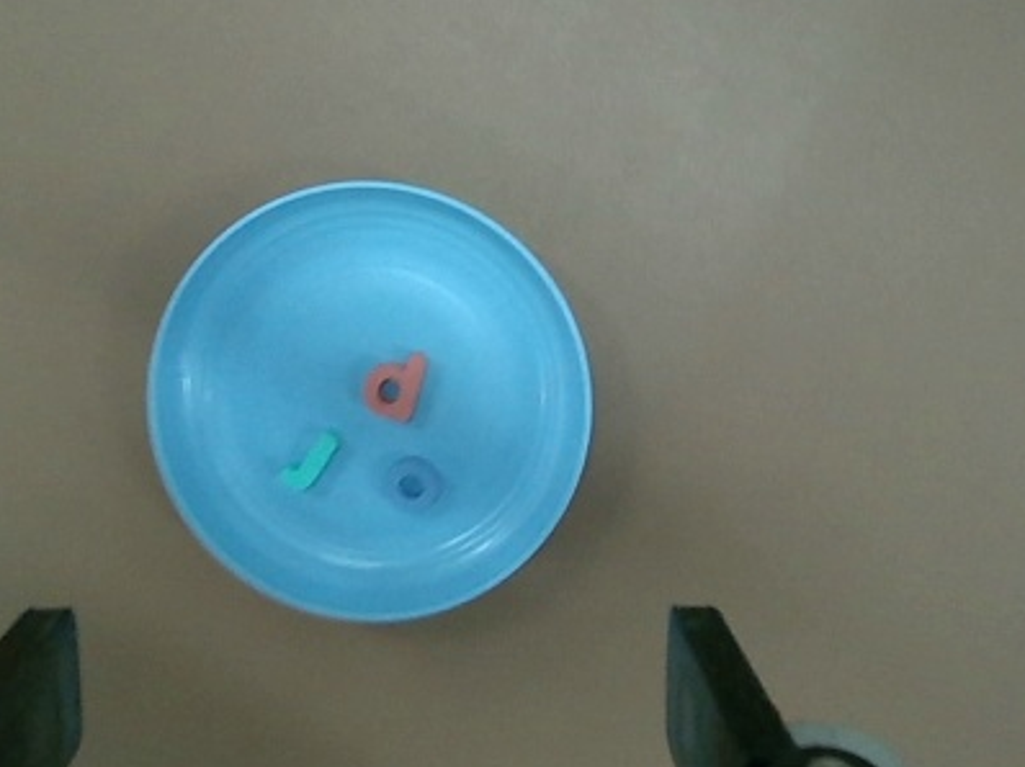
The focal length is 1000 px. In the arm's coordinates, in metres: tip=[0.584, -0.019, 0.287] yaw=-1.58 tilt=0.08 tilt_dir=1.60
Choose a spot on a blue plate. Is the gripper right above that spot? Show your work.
Blue plate: at (341, 279)
Going straight down, the gripper lands at: (471, 327)
Gap right in the image ≈ -0.059 m
Gap up in the image ≈ 0.022 m
Image right, in the arm's axes = (cos(yaw), sin(yaw)) = (cos(-1.58), sin(-1.58)) = (-0.009, -1.000)
Image up, in the arm's axes = (-sin(yaw), cos(yaw)) = (1.000, -0.009)
Move = gap right · image right + gap up · image up = -0.059 · (-0.009, -1.000) + 0.022 · (1.000, -0.009) = (0.023, 0.059) m
New position = tip + move = (0.584, -0.019) + (0.023, 0.059) = (0.607, 0.040) m
Length of the move = √(0.023² + 0.059²) = 0.063 m
Lined up (within 0.02 m)? 0.063 ≥ 0.02, so no
